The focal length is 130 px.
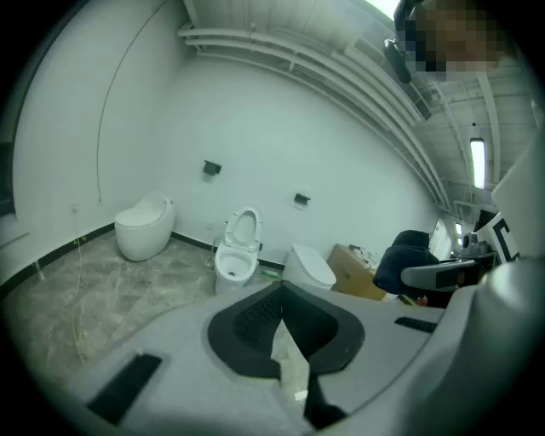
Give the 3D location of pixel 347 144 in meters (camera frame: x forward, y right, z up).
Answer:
(1.522, 0.969, 1.025)

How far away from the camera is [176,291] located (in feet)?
2.814

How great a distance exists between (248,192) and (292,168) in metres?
0.614

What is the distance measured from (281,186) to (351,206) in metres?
1.090

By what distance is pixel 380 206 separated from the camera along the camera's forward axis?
6.071 ft

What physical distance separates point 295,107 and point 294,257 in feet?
6.059

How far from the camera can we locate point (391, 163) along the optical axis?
1.691m

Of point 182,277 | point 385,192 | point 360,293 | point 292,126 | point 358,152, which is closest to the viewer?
point 182,277

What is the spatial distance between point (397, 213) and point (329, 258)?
1652 mm

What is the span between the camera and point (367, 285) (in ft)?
3.690

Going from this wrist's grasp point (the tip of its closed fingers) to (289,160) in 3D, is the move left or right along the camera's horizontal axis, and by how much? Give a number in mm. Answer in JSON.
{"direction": "right", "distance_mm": 149}

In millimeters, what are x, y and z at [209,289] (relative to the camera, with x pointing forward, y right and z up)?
(1049, -635, -683)

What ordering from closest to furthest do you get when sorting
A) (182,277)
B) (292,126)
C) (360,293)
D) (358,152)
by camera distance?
(182,277) < (360,293) < (292,126) < (358,152)

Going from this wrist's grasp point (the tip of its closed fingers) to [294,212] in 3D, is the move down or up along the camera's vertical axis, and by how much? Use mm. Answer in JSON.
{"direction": "up", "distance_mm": 125}

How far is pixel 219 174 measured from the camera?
55.67 inches

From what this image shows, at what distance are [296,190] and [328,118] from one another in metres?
1.082

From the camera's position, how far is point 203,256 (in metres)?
1.452

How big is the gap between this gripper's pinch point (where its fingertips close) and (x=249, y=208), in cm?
119.8

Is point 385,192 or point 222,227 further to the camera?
point 385,192

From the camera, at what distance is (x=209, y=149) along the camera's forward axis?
1315 mm

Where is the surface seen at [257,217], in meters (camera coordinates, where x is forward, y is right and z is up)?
(1.277, -0.194, 0.004)

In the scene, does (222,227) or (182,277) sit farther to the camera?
(222,227)

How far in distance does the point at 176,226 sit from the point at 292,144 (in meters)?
1.846

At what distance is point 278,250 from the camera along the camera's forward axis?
1.764 m

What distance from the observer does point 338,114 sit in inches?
55.07

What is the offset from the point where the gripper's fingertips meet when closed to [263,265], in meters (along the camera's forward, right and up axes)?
(1.685, -0.203, -0.631)
